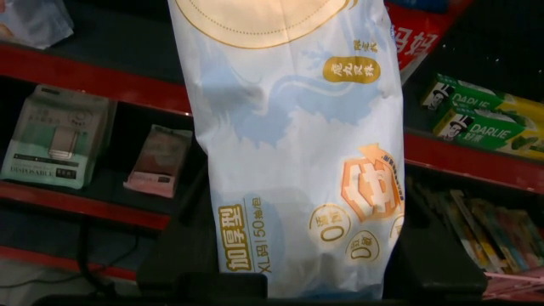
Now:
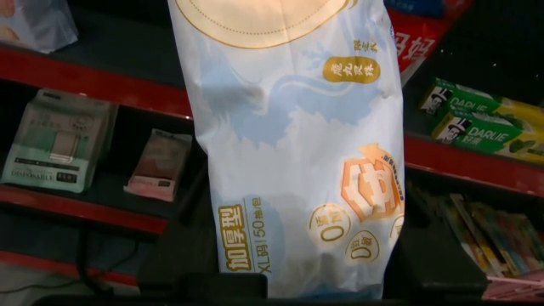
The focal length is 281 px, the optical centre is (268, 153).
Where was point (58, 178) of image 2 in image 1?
[57, 174]
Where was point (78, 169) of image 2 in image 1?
[77, 165]
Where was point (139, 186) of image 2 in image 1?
[139, 182]
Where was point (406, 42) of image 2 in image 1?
[408, 38]
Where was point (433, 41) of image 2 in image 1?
[435, 36]
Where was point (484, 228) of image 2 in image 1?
[484, 224]
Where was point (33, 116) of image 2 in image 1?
[31, 112]
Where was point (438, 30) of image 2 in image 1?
[441, 25]
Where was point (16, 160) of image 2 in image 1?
[15, 156]
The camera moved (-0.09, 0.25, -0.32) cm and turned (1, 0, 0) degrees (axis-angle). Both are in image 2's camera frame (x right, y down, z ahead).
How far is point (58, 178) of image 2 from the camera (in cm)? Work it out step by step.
In image 1: (57, 174)
Lens distortion: small
With the camera's turn undone = (57, 174) rotated by (-1, 0, 0) degrees = (57, 179)
Parallax in x = 57 - 58 = -1 px, too small to triangulate
Depth by eye ~ 68.3 cm
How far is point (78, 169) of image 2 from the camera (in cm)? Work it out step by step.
In image 1: (77, 165)
Lens distortion: small
With the camera's turn undone = (77, 165) rotated by (-1, 0, 0) degrees = (77, 170)
Parallax in x = 77 - 78 = -1 px, too small to triangulate
Depth by eye ~ 69.2 cm
